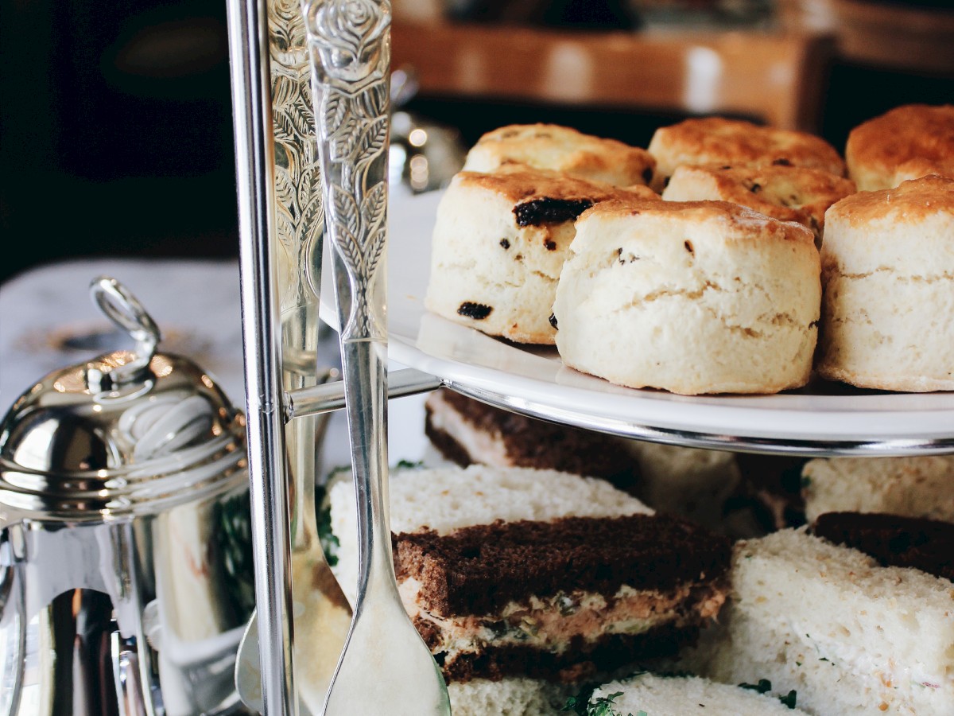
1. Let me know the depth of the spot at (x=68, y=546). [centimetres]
About 39.6 cm.
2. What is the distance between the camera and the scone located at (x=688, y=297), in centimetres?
About 35.6 cm.
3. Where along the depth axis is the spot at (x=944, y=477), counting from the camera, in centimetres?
About 47.0 cm.
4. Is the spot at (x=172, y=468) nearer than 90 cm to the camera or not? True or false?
True.
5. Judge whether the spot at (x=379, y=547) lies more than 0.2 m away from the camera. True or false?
True.
